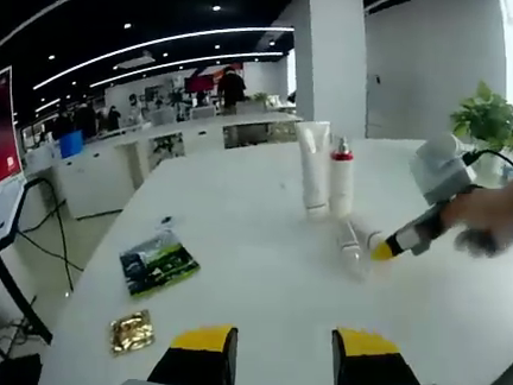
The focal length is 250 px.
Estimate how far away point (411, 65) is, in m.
2.46
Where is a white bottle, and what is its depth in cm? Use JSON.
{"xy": [342, 159], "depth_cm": 43.2}
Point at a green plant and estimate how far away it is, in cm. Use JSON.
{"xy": [487, 119], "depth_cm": 72.2}
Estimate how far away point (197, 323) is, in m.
0.27
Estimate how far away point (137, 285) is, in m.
0.32
